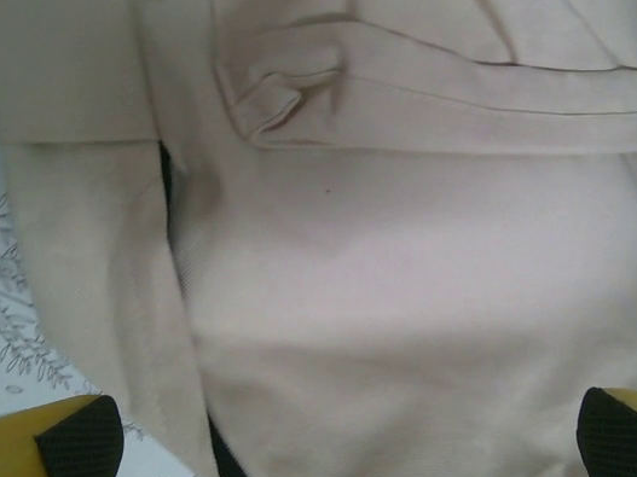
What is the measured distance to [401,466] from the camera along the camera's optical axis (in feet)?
0.581

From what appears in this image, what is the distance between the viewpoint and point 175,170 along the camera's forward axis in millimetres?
179

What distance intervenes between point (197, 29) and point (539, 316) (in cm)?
18.9

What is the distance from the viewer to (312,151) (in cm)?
18.0

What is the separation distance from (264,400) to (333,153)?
9.8cm

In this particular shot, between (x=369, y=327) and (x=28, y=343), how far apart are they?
0.141 m

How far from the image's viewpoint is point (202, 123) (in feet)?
0.575

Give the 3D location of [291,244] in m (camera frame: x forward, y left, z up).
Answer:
(0.179, 0.010, -0.002)

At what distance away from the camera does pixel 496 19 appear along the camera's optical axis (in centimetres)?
19.0

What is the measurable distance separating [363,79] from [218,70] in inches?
2.14

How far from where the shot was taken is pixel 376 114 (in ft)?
0.591

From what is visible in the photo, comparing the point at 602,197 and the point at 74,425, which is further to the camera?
the point at 602,197

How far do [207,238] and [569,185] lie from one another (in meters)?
0.164

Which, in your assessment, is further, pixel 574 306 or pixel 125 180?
pixel 574 306

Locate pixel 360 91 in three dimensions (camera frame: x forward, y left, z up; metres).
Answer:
(0.180, -0.016, 0.056)

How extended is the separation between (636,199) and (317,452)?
0.197 metres

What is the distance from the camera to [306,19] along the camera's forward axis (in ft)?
0.592

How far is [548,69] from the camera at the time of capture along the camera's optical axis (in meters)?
0.199

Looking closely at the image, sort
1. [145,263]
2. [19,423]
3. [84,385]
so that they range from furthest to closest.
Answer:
[84,385] → [145,263] → [19,423]

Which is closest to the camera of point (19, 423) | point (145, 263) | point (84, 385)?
point (19, 423)

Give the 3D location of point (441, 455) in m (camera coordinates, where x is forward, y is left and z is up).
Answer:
(0.186, -0.050, -0.088)

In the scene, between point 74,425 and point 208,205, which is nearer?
point 74,425

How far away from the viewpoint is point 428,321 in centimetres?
19.4
